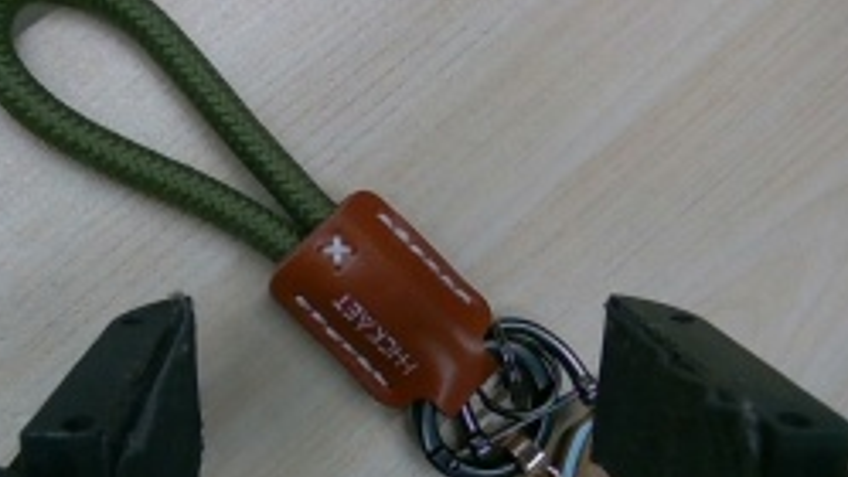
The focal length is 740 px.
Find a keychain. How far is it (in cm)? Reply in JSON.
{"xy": [488, 376], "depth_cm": 12.4}
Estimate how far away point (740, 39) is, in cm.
15.5
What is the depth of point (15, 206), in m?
0.117
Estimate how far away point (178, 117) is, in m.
0.124
